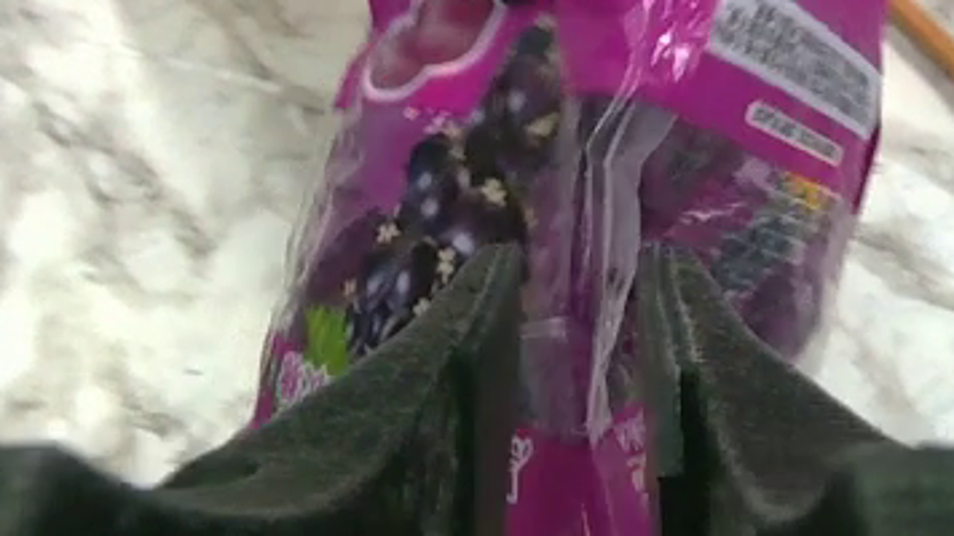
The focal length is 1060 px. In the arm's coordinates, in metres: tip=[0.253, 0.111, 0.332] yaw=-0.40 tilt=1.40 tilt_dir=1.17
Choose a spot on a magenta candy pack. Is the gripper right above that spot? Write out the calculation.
Magenta candy pack: at (682, 95)
Where the gripper would land: (580, 308)
Offset right in the image ≈ 0.014 m
Offset up in the image ≈ 0.022 m
Image right, in the arm's axes = (cos(yaw), sin(yaw)) = (cos(-0.40), sin(-0.40)) = (0.921, -0.389)
Image up, in the arm's axes = (-sin(yaw), cos(yaw)) = (0.389, 0.921)
Move = offset right × image right + offset up × image up = 0.014 × (0.921, -0.389) + 0.022 × (0.389, 0.921) = (0.021, 0.015) m
Goal = tip + move = (0.253, 0.111) + (0.021, 0.015) = (0.274, 0.126) m
Distance to move = √(0.021² + 0.015²) = 0.026 m
Lined up (within 0.02 m)? 0.026 ≥ 0.02, so no
